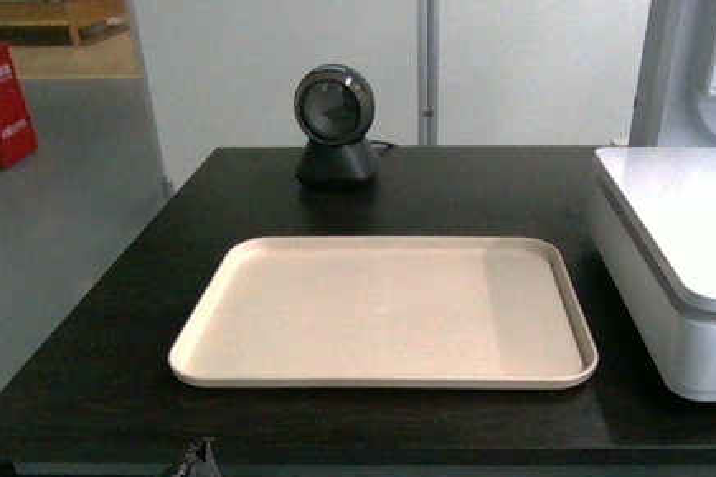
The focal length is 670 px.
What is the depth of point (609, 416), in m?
0.421
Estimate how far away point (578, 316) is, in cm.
50.5
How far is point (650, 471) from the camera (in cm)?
40.3
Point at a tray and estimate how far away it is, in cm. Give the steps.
Pixel: (385, 311)
Opposite edges: (192, 312), (583, 312)
Size in pixels = 583 - 192 = 391 px
Real size ≈ 30.1 cm
Distance from the camera = focal length × real size / size in pixels = 670 × 30.1 / 391 = 51.6 cm
